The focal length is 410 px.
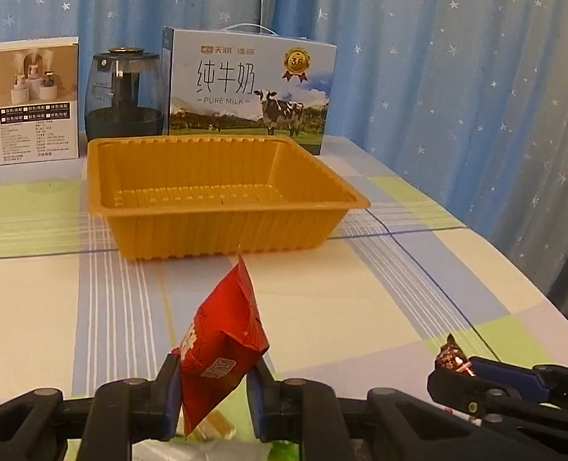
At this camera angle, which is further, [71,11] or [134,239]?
[71,11]

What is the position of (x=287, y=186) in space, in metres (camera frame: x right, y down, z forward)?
(0.006, -0.057, 0.534)

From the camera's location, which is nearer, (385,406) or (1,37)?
(385,406)

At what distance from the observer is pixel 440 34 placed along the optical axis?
819mm

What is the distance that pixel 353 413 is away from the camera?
93mm

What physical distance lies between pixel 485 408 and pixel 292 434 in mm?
109

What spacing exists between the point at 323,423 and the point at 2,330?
29.3 centimetres

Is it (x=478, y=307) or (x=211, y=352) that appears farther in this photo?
(x=478, y=307)

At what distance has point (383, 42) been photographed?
821mm

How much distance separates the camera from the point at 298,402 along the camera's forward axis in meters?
0.097

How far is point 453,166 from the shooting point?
0.964m

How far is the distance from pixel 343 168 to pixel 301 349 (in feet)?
1.429

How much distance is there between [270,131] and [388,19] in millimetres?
419

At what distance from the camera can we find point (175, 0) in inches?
31.20

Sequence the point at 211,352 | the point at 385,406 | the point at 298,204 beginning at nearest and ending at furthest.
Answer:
the point at 385,406
the point at 211,352
the point at 298,204

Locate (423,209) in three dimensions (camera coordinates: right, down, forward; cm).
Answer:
(21.6, -3.5, 60.3)

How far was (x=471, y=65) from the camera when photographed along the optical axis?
846 millimetres

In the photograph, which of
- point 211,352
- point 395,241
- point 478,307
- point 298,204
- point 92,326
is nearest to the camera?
point 211,352

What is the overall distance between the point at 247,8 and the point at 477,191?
0.798 m

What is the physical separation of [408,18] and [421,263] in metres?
0.621

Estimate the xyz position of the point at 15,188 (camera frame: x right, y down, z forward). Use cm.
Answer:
(-34.9, -6.3, 45.0)

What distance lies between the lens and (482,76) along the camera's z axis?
0.870 metres

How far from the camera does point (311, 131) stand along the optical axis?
0.706 metres
